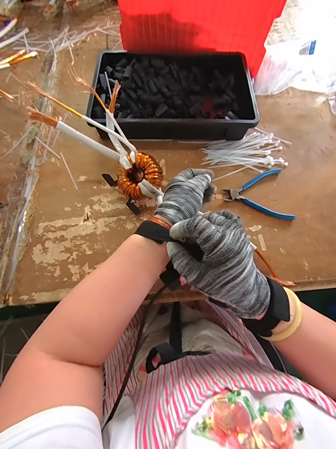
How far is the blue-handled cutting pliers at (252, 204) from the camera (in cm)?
42.2
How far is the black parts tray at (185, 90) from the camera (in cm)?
48.8
